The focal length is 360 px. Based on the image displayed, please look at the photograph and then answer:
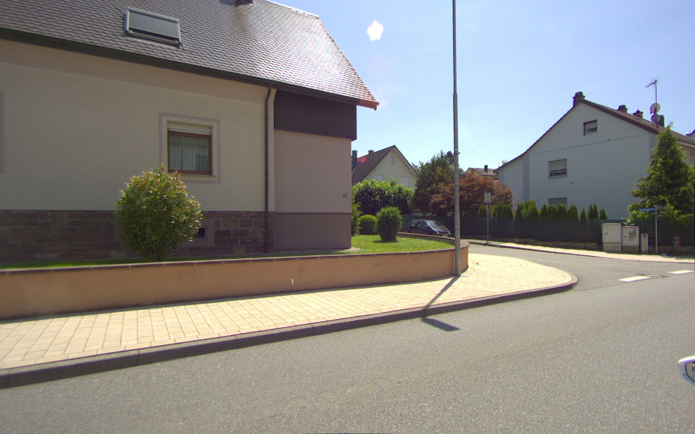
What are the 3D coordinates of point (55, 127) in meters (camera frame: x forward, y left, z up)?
(7.85, 6.49, 1.95)

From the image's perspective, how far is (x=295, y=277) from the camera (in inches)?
269

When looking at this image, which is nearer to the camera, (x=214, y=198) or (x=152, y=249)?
(x=152, y=249)

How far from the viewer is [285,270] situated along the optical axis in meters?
6.74

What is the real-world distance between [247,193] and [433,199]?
2119 cm

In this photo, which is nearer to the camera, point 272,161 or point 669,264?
point 272,161

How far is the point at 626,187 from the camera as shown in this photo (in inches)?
973

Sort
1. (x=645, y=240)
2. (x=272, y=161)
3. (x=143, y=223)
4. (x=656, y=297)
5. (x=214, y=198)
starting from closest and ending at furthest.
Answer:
(x=143, y=223) → (x=656, y=297) → (x=214, y=198) → (x=272, y=161) → (x=645, y=240)

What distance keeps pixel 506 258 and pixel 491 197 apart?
48.5 ft

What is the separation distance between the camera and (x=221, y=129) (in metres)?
9.60

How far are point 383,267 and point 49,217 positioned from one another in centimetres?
737

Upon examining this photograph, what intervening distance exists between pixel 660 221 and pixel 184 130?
75.7 ft

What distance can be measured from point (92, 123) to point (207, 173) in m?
2.64

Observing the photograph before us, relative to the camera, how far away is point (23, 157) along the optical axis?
7.57 metres

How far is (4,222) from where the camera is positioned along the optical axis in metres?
7.42

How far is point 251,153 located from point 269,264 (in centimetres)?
446

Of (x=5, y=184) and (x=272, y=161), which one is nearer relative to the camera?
(x=5, y=184)

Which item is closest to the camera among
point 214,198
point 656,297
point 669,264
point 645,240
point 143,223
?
point 143,223

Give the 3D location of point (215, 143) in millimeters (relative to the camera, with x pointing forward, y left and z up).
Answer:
(9528, 3591, 1962)

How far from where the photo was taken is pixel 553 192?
1141 inches

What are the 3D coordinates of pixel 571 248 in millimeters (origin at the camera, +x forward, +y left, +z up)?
(18634, -11570, -1460)

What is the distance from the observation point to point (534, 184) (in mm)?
30316

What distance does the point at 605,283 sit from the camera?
8.59 metres
